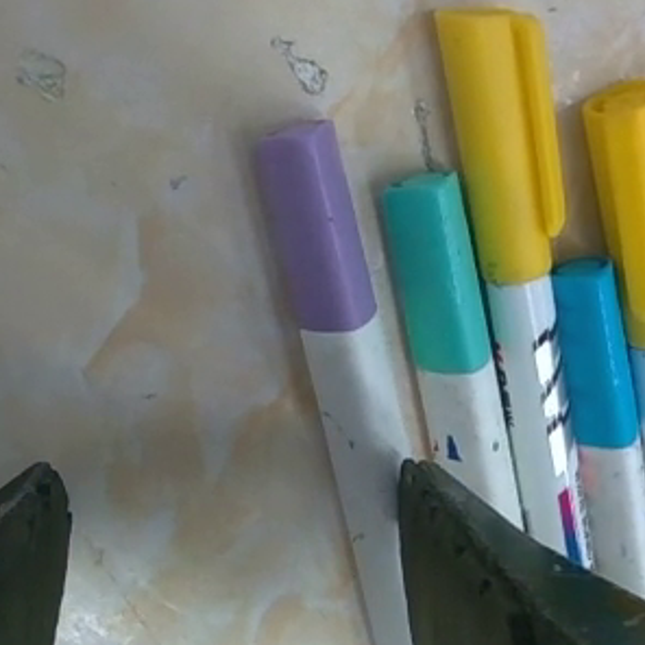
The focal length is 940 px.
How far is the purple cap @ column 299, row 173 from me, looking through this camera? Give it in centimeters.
14.0 centimeters
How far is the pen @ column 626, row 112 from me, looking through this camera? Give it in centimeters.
14.0 centimeters
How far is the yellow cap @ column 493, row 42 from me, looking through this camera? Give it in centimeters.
13.4 centimeters
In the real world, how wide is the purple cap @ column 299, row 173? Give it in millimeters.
13 millimeters
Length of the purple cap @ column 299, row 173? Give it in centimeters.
3.3 centimeters
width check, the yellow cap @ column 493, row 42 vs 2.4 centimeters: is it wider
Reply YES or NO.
NO
